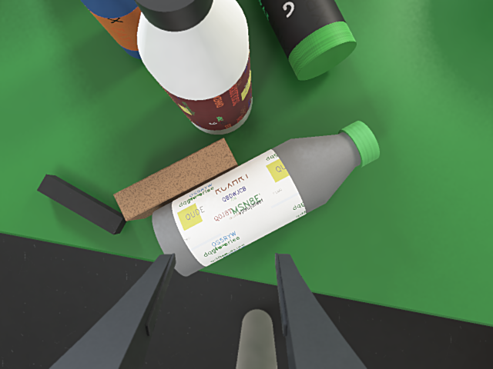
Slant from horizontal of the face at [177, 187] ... 1°
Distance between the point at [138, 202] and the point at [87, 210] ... 2.2 inches
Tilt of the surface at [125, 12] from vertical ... 1°
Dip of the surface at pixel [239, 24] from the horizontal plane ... 64°
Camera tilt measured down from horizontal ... 86°
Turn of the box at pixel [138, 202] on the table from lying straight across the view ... 27°
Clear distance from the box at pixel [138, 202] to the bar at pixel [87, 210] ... 0.4 inches
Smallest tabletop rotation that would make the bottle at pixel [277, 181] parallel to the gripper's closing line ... 27°
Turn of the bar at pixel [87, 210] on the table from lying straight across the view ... 29°
